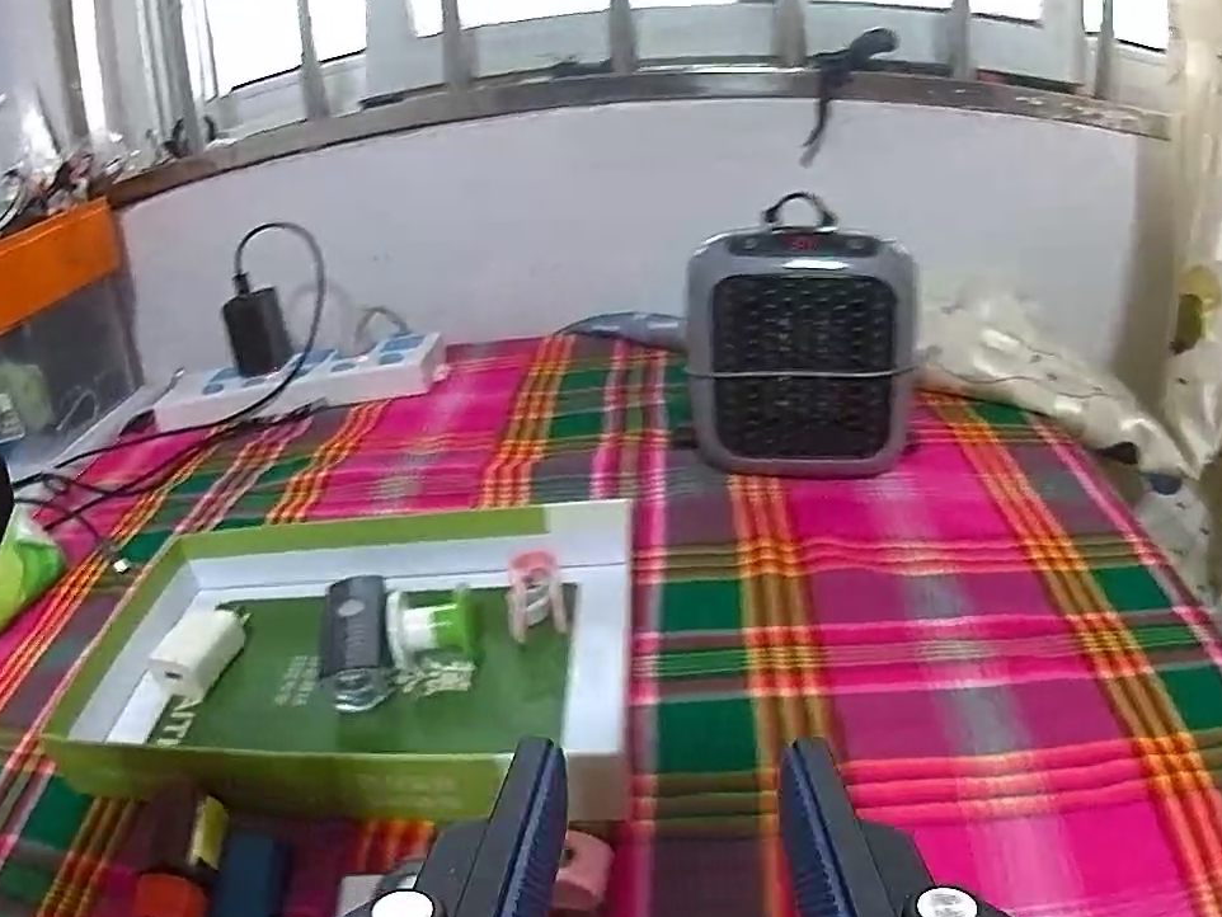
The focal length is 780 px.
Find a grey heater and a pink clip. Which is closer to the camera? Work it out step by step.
Grey heater: at (800, 353), depth: about 37.3 cm
Pink clip: at (532, 589), depth: about 32.5 cm
Compare the depths: 32.5 < 37.3
Closer: pink clip
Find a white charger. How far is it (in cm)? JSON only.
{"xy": [200, 652], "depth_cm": 29.5}
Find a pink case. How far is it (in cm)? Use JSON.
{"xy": [581, 869], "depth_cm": 21.4}
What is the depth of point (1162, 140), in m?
0.508
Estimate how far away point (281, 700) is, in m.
0.296
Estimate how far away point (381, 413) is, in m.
0.534
